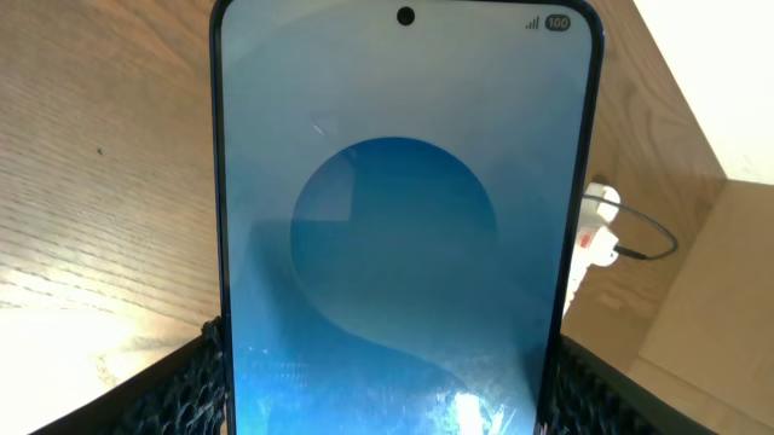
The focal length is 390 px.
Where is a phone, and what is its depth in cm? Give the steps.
Position in the image: (404, 108)
Edge pixels: (218, 217), (576, 217)
Span in the image = 576 - 218 = 358 px
Physical span ≈ 7.4 cm
Depth = focal length · physical span / span in the image = 390 · 7.4 / 358 = 8.1 cm
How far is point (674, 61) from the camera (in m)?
0.572
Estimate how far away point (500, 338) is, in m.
0.085
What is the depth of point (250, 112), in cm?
7.6
